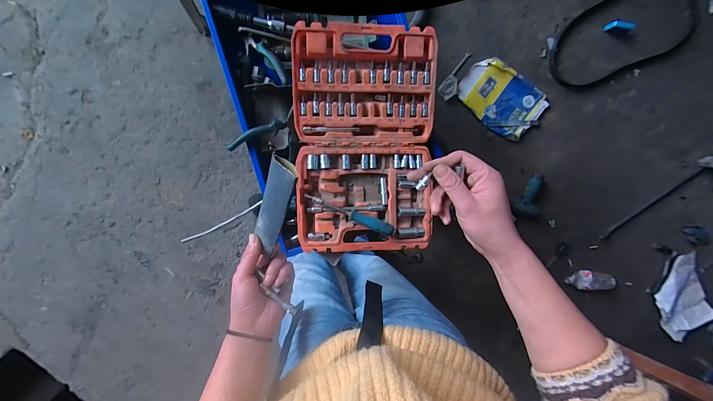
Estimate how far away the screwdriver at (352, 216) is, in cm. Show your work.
Opposite edges: (305, 194), (393, 234)
Physical size across the line of sight ~ 16.9 cm
Size in the image = sqrt((393 - 305)**2 + (234 - 194)**2) = 97 px
Focal length ~ 300 px
Distance = focal length * physical size / size in the image = 300 * 16.9 / 97 = 52.3 cm
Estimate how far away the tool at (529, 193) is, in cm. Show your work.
Opposite edges: (533, 175), (533, 218)
Physical size across the line of sight ~ 18.2 cm
Size in the image = 218 - 175 = 43 px
Distance = focal length * physical size / size in the image = 300 * 18.2 / 43 = 127.0 cm
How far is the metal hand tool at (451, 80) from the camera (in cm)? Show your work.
Opposite edges: (472, 54), (438, 94)
Physical size across the line of sight ~ 21.3 cm
Size in the image = sqrt((472 - 438)**2 + (94 - 54)**2) = 52 px
Distance = focal length * physical size / size in the image = 300 * 21.3 / 52 = 122.9 cm
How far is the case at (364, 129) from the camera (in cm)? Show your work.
Opposite edges: (364, 24), (364, 250)
Physical size across the line of sight ~ 39.7 cm
Size in the image = 250 - 24 = 226 px
Distance = focal length * physical size / size in the image = 300 * 39.7 / 226 = 52.7 cm
